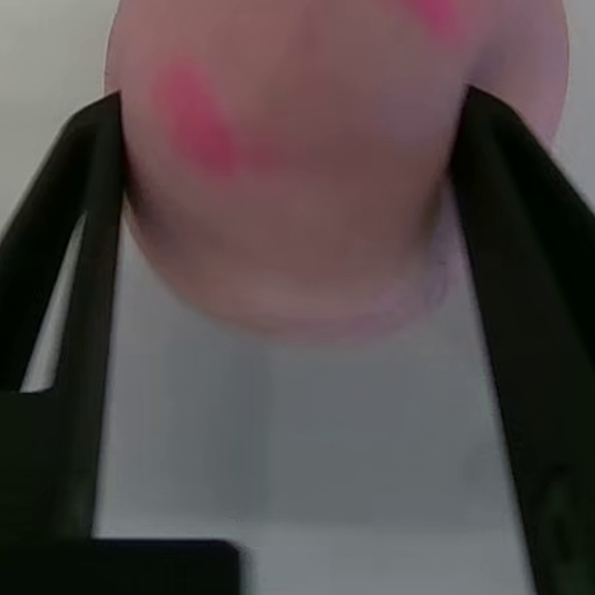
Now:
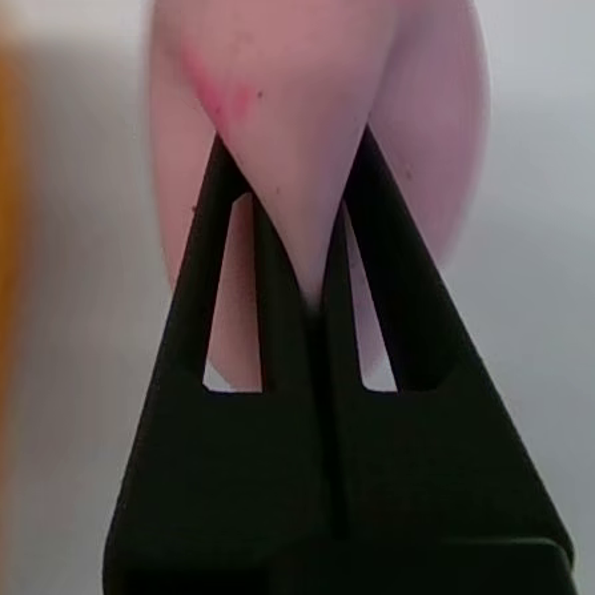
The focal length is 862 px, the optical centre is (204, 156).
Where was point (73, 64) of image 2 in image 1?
out of view
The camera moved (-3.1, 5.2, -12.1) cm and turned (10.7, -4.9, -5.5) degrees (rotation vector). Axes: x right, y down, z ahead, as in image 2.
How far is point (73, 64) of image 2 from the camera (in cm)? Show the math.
Match in image 1: out of view, so can't triangulate
Estimated depth ≈ 29.5 cm
